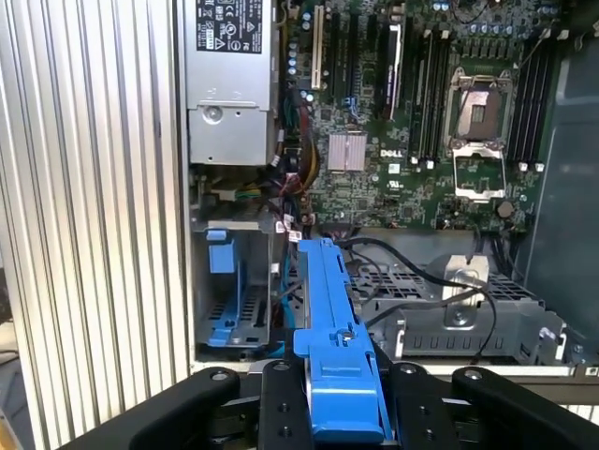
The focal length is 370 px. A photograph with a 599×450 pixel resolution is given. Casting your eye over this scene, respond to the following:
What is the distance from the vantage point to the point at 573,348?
1.318ft

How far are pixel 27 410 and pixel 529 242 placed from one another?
83.6cm

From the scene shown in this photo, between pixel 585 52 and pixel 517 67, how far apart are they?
65 mm

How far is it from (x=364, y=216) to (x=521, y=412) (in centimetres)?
38.9

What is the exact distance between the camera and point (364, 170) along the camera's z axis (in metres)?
0.462

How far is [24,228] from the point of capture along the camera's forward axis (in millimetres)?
505

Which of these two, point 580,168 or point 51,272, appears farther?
point 51,272

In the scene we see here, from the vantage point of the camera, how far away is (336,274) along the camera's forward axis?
7.36 inches

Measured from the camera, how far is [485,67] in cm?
43.4

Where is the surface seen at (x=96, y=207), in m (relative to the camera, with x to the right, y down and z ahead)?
(-0.271, -0.030, 0.494)

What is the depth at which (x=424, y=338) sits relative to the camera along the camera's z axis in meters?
0.418

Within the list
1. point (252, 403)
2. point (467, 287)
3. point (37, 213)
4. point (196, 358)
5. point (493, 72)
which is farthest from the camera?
point (37, 213)

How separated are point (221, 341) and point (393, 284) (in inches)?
8.68

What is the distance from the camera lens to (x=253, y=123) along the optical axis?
306 mm

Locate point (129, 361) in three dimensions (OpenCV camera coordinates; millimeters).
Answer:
(-251, 193, 543)

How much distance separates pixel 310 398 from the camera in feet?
0.328

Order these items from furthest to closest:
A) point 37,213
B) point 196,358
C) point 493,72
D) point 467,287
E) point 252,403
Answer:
1. point 37,213
2. point 493,72
3. point 467,287
4. point 196,358
5. point 252,403

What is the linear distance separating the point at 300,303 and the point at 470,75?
0.333 meters

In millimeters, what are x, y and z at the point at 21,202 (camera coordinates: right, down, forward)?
(-378, -37, 500)

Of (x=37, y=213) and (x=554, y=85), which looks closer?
(x=554, y=85)

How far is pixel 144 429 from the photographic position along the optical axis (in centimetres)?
8.6

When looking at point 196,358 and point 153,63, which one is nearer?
point 196,358

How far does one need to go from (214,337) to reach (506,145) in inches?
16.15
